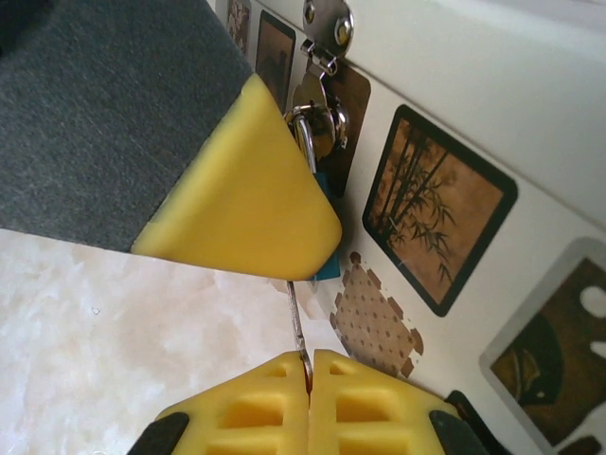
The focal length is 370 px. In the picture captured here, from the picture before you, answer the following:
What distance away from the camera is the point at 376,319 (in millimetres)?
84

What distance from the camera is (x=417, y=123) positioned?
0.199 feet

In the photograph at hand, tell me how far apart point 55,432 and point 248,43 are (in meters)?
0.205

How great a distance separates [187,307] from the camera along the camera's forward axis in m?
0.215

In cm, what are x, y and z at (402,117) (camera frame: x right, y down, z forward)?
(1.7, -2.0, 6.4)

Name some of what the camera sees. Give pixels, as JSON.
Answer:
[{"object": "key", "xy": [295, 318]}]

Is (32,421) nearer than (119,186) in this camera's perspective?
No

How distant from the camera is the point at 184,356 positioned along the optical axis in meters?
0.196

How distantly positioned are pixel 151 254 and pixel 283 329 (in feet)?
0.474

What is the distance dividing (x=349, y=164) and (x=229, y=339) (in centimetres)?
14.4

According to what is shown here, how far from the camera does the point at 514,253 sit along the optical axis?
4.8 cm

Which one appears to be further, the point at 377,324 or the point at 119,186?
the point at 377,324

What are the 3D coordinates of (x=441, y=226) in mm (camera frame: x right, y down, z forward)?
(22, -1, 59)

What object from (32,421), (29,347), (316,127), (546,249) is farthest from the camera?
(29,347)

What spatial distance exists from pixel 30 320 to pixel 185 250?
0.765ft

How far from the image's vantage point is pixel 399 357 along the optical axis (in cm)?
7.8

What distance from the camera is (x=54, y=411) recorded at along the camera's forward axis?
0.628ft

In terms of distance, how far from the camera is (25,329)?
22.8 centimetres
